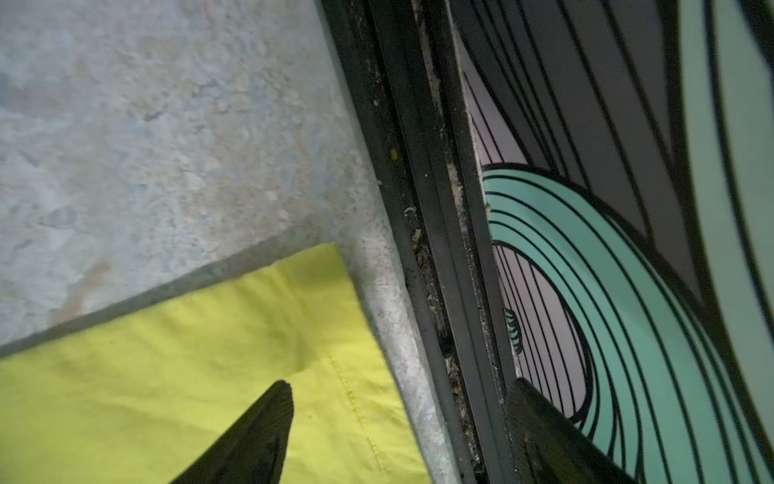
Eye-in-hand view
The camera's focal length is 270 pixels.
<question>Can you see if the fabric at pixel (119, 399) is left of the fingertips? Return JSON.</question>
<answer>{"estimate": true}</answer>
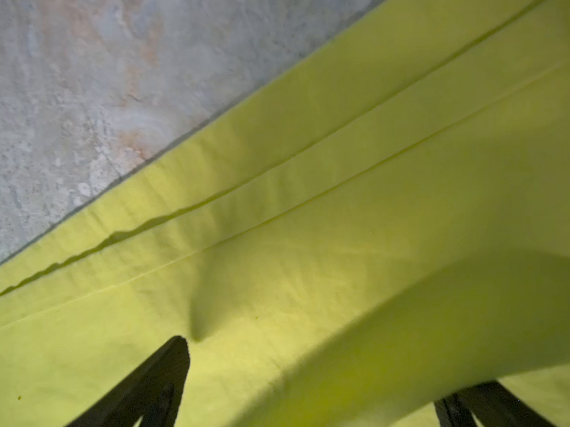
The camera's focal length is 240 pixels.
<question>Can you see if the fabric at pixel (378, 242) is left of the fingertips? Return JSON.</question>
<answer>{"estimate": false}</answer>
